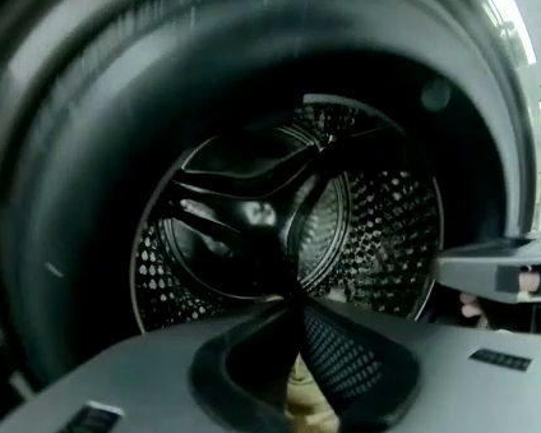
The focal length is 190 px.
Operator: Estimate how far from the lens point (184, 254) is. Answer in centimetres.
Robot: 46.5cm.
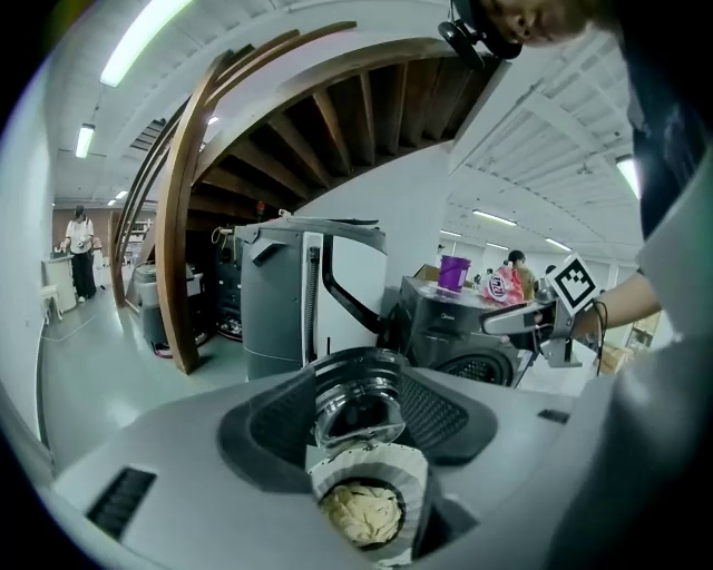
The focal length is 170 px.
Operator: Estimate how far from the lens point (382, 293) is. Answer in centimetres.
Robot: 78.6cm.
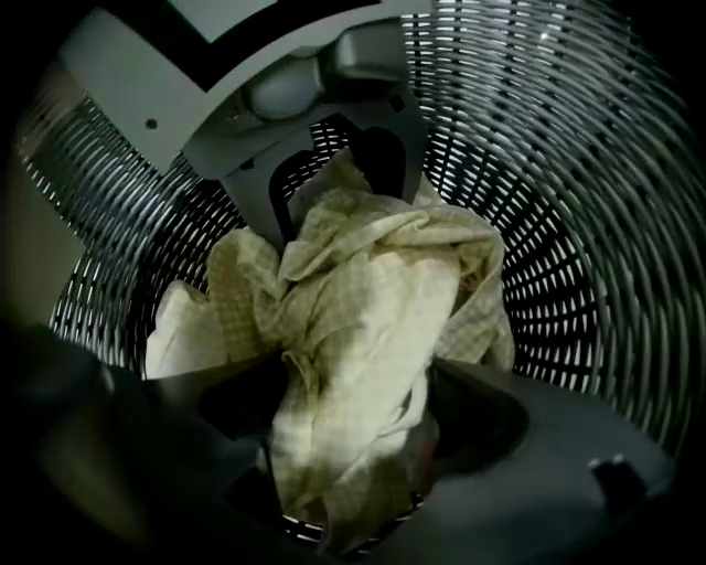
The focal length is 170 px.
Operator: Estimate how far from the lens point (338, 277) is. Answer in centimetres.
Robot: 7.8cm.
